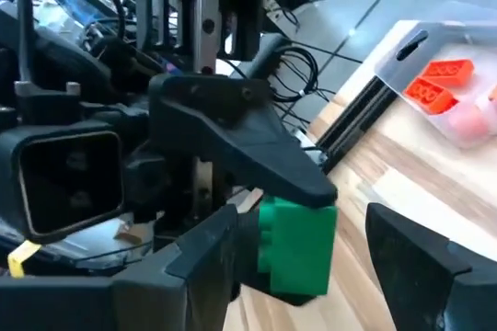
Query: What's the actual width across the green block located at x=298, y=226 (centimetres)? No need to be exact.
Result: 2 cm.
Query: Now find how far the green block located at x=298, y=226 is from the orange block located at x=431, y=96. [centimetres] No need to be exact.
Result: 40 cm.
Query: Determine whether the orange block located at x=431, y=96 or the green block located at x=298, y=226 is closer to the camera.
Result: The green block.
